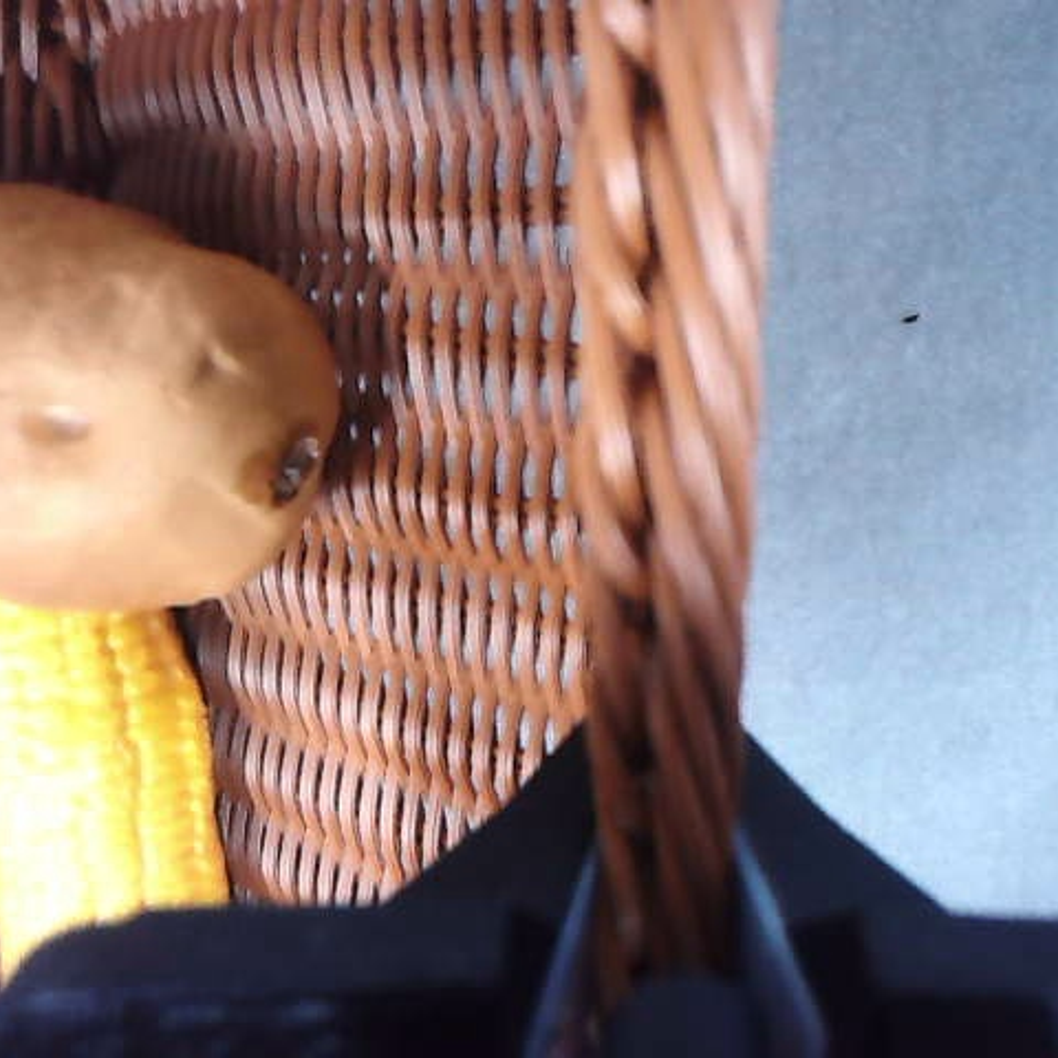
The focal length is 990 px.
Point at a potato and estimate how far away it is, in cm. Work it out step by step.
Position in the image: (146, 395)
Edge pixels: (140, 610), (145, 217)
Apparent size = sqrt((145 - 140)^2 + (610 - 217)^2) = 393 px
Real size ≈ 6.8 cm
Distance = focal length * real size / apparent size = 990 * 6.8 / 393 = 17.1 cm
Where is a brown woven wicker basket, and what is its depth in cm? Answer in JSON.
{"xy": [375, 153], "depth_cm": 18.1}
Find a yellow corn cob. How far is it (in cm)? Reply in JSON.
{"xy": [87, 761], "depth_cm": 19.7}
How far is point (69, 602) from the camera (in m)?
0.172
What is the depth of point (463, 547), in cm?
18.3
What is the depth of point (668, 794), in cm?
9.1
